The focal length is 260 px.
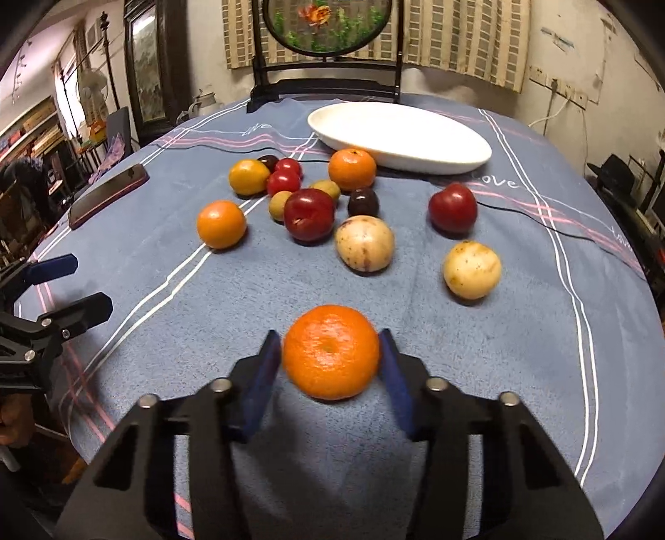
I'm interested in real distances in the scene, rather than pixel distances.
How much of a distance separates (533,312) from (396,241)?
0.119m

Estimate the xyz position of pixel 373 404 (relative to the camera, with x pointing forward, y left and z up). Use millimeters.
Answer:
(111, -21, -65)

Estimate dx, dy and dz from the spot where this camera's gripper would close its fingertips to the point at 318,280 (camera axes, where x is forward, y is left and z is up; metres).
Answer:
(0.035, 0.008, 0.030)

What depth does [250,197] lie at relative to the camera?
0.238 metres

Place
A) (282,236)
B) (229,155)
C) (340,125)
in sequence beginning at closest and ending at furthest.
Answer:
(282,236), (229,155), (340,125)

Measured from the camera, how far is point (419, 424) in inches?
2.44

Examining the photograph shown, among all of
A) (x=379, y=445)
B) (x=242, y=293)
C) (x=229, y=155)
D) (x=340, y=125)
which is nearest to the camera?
(x=379, y=445)

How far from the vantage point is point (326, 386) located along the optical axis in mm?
97

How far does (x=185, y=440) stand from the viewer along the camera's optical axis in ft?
0.299

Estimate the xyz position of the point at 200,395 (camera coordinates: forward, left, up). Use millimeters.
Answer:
(68, 41, -40)

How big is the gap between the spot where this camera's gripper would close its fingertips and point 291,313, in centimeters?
3.2

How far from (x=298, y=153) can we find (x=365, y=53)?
84.8 cm

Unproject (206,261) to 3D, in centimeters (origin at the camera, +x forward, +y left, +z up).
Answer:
(17.8, 9.3, 0.7)

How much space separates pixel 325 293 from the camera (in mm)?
156

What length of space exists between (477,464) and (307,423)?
0.089 m

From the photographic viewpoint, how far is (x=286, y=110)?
44.9 centimetres

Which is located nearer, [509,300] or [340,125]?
[509,300]

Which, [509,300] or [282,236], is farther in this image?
[282,236]

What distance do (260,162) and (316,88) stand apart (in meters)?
0.422

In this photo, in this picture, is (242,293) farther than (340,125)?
No

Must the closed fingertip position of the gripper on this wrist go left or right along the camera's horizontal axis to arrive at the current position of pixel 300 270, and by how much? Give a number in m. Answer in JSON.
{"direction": "left", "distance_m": 0.020}

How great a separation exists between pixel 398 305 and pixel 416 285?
0.071 ft

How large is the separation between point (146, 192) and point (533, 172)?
55.6cm

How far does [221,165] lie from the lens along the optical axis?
292mm

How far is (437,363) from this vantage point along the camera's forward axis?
0.406 feet

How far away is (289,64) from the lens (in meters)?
0.457

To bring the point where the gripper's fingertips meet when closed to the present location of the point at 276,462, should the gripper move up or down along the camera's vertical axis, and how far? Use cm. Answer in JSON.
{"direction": "down", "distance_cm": 5.1}
